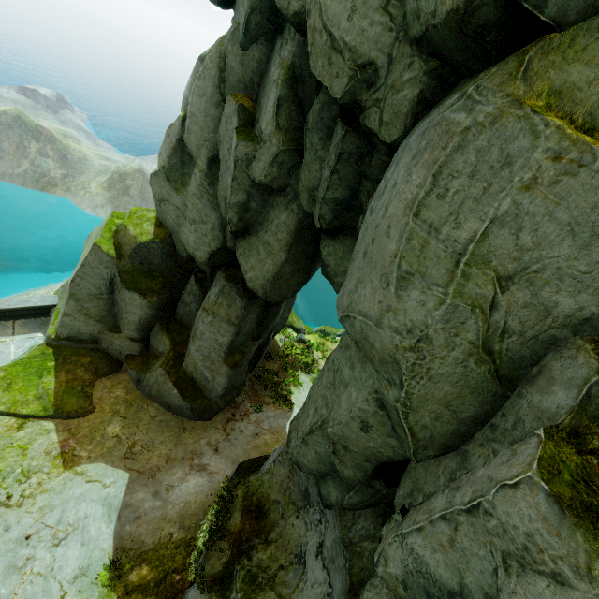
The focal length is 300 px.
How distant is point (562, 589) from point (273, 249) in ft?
26.3

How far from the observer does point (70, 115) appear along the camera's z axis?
51875mm

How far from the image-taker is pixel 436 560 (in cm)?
281

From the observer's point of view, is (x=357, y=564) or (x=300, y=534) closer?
(x=357, y=564)

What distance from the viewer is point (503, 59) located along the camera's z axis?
2656 millimetres

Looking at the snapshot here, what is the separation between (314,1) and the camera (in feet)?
14.9

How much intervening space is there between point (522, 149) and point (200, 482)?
12744 mm

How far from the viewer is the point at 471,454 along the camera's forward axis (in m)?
3.31

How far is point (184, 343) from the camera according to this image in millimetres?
13727

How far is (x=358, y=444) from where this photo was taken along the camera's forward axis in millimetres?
4270

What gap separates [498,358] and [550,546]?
1520 millimetres

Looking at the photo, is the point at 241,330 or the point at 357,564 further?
the point at 241,330

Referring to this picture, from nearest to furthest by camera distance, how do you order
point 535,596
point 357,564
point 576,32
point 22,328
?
point 535,596
point 576,32
point 357,564
point 22,328

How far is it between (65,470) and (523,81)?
49.7 feet

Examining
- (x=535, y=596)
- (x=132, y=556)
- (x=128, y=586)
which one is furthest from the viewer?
(x=132, y=556)

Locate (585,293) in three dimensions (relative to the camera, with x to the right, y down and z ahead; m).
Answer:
(2.52, -0.05, 2.64)

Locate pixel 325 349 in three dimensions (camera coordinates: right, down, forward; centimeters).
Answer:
(203, 396, 2367)

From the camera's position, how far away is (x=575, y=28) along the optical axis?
233 cm

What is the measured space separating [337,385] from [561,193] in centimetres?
368

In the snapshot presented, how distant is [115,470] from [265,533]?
23.1ft

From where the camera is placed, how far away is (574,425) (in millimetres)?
2408

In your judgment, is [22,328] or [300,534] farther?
[22,328]

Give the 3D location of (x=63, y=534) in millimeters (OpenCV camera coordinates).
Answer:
(-7459, 7430, 9453)
